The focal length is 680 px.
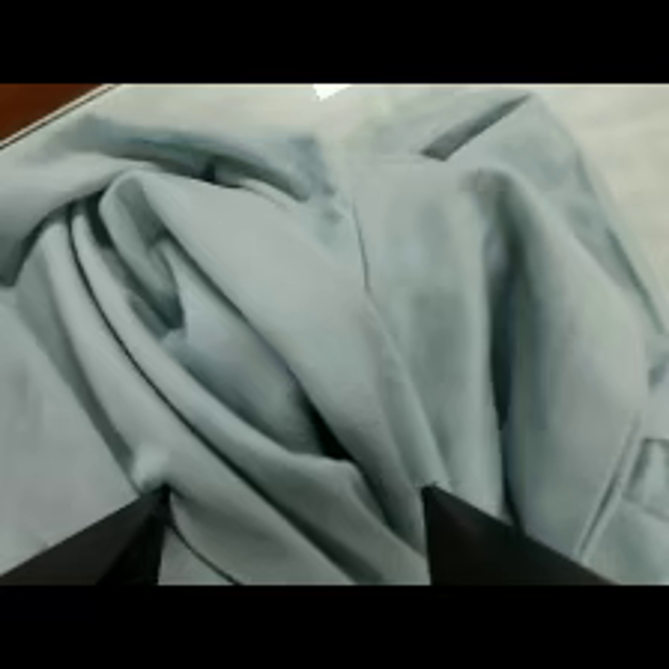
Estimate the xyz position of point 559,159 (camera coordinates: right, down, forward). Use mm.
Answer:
(98, -77, 249)

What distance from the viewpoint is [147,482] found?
21.5 centimetres

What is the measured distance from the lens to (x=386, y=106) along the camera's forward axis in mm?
264

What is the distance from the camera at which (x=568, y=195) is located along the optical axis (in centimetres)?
24.7

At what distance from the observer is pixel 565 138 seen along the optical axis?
9.83 inches

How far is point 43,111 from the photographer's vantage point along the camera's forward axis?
262 millimetres

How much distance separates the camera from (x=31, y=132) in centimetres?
26.1

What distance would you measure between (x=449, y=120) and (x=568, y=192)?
0.051 m

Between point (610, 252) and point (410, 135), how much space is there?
0.084m

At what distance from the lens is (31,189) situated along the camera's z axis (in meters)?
0.249

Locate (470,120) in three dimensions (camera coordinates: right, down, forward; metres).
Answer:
(0.067, -0.094, 0.257)

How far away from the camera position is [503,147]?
0.834ft

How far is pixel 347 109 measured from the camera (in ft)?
0.878

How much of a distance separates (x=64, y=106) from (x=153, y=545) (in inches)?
6.92

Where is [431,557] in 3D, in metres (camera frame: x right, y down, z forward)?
(0.038, 0.051, 0.187)
